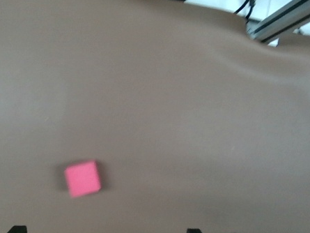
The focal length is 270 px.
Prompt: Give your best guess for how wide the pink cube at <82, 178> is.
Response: around 6.8 cm

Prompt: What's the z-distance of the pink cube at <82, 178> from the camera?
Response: around 55.0 cm

